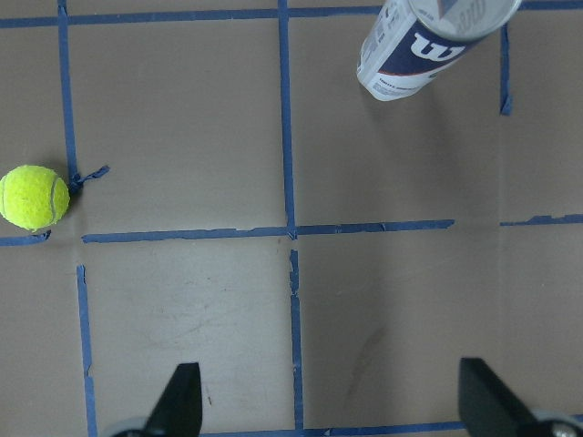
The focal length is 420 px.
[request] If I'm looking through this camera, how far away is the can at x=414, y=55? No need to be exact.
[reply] 12 in, roughly.
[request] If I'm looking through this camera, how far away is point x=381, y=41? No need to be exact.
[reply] 13 in, roughly.
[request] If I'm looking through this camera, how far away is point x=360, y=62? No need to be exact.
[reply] 17 in, roughly.
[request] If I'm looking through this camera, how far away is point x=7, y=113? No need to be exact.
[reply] 18 in, roughly.
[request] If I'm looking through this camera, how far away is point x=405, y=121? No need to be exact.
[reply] 19 in, roughly.
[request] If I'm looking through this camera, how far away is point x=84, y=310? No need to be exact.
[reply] 19 in, roughly.
